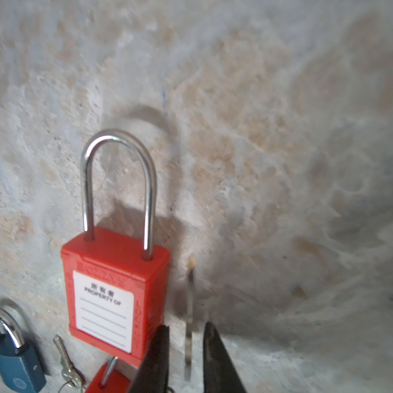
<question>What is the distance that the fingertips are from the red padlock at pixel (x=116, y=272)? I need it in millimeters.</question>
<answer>40 mm</answer>
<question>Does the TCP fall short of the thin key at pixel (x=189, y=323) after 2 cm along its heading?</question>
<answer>no</answer>
